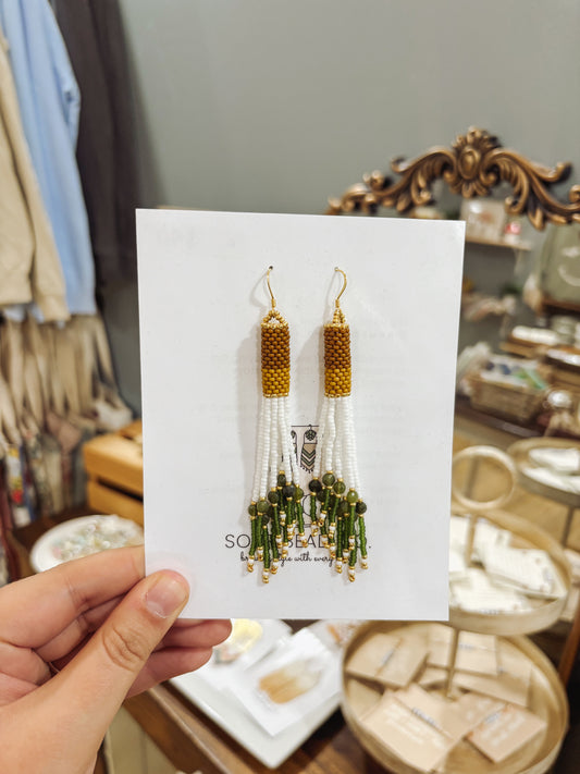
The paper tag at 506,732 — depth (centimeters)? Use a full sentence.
The paper tag at 506,732 appears at a camera distance of 62.8 centimeters.

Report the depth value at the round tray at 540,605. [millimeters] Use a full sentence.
From where the picture was taken, the round tray at 540,605 is about 643 millimeters away.

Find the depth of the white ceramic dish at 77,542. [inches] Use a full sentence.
Relative to the camera, the white ceramic dish at 77,542 sits at a depth of 37.5 inches.

